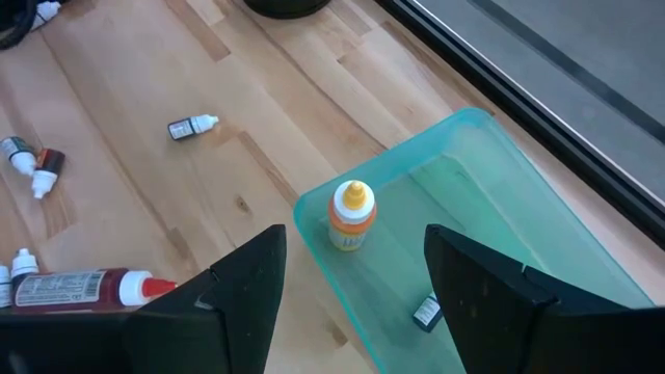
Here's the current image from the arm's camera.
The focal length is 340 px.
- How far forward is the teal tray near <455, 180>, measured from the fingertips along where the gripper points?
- 0.222 metres.
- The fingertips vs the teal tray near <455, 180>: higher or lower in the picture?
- The fingertips are lower in the picture.
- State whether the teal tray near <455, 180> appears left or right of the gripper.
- Pretty sure it's right.
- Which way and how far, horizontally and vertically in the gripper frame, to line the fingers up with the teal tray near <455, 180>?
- Move the gripper 0.112 metres to the right and 0.057 metres down.
